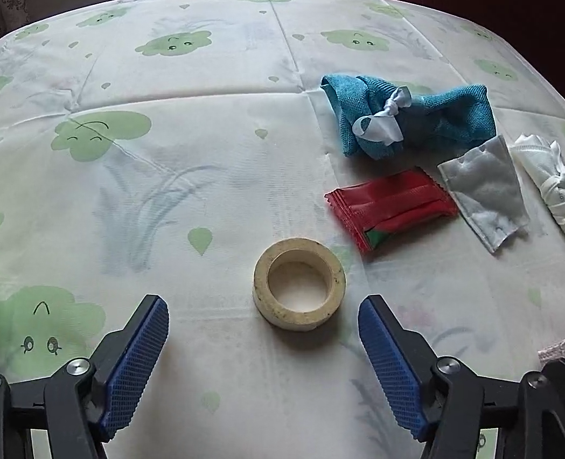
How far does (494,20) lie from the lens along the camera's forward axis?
0.476 metres

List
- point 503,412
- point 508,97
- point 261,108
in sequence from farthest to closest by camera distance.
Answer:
point 508,97 → point 261,108 → point 503,412

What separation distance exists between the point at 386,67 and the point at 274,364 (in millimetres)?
244

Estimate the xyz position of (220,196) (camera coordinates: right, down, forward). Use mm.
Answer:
(-30, -16, 160)

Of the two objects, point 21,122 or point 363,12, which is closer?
point 21,122

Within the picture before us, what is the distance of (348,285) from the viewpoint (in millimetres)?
142

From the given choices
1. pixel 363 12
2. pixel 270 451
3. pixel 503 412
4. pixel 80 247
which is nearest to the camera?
pixel 503 412

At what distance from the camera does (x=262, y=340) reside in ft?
0.414

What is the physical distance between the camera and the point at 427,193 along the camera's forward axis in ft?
0.537

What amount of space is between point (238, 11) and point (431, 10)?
0.982 feet

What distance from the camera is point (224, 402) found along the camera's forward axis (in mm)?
111

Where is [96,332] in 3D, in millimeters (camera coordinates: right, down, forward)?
(-76, 43, 117)

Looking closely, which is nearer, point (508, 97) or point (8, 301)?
point (8, 301)

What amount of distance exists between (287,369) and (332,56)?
23.6 cm

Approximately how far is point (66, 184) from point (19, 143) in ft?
0.229

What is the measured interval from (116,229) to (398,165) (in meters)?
0.157

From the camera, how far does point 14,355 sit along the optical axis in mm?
104

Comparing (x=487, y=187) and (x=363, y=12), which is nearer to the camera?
(x=487, y=187)

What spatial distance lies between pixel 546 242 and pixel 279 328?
0.595 feet

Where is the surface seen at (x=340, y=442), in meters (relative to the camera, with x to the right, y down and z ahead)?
(0.023, 0.081, 0.107)

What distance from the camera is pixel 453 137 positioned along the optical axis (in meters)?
0.170

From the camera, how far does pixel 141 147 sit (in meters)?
0.173

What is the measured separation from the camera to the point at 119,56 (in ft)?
0.742
